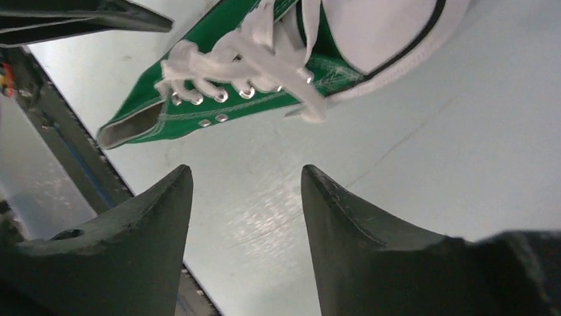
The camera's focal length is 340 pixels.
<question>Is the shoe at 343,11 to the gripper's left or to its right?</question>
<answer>Right</answer>
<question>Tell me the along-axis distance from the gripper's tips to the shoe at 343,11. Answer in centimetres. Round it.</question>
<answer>About 6 cm</answer>
